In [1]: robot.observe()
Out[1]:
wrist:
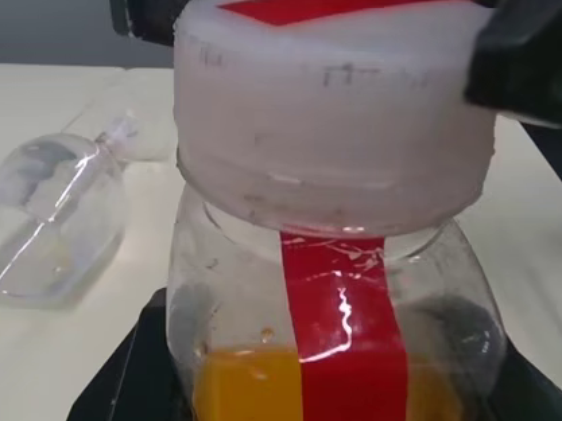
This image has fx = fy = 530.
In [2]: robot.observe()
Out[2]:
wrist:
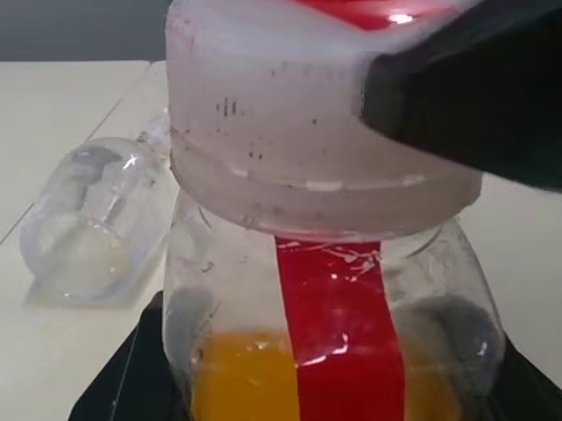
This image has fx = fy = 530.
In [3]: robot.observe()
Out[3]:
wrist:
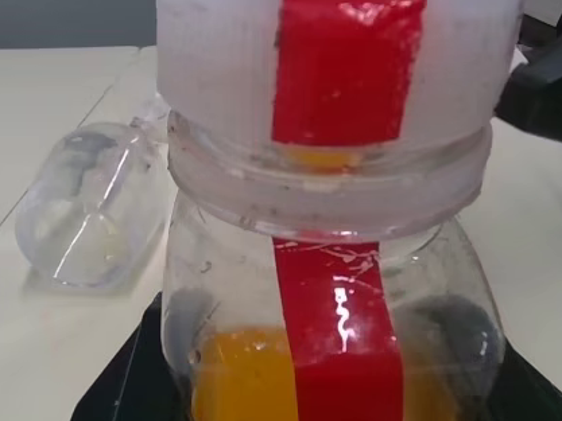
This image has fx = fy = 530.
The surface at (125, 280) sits 0.27 metres from the camera.
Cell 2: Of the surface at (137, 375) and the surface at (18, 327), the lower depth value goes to the surface at (137, 375).
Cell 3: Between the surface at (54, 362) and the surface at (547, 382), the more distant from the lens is the surface at (54, 362).
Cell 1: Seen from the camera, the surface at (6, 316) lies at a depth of 0.25 metres.
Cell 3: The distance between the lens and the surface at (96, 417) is 0.06 metres.
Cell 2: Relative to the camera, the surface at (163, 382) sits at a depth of 0.06 metres.
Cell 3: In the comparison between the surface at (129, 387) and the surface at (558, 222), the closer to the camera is the surface at (129, 387).
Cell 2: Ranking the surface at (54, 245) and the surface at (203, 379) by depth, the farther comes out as the surface at (54, 245).
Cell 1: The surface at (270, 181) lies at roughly 0.06 metres from the camera.
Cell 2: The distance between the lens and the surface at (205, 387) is 0.06 metres.
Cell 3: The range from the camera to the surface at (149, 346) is 0.07 metres.
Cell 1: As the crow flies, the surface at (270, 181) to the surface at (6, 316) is 0.24 metres.
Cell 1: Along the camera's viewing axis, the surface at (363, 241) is 0.06 metres out.
